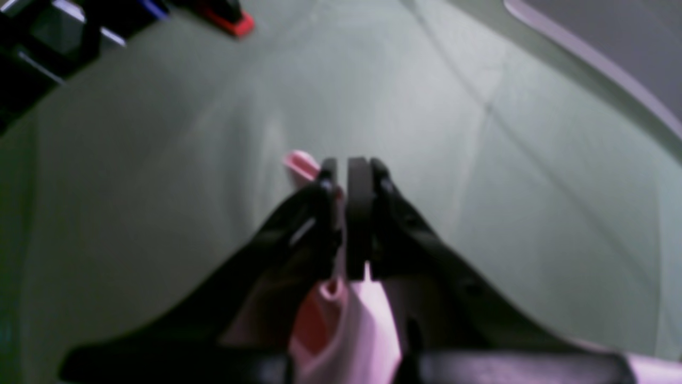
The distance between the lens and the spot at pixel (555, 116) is 36.9 centimetres.
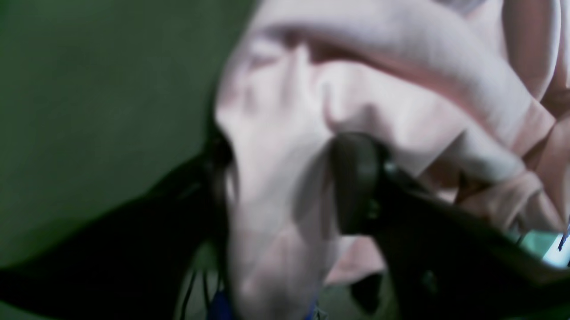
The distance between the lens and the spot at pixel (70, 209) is 8.7 centimetres.
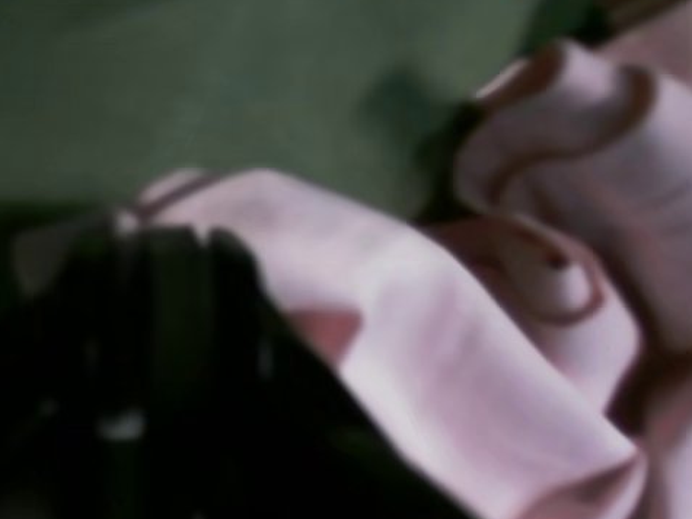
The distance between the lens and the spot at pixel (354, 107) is 21.4 centimetres.
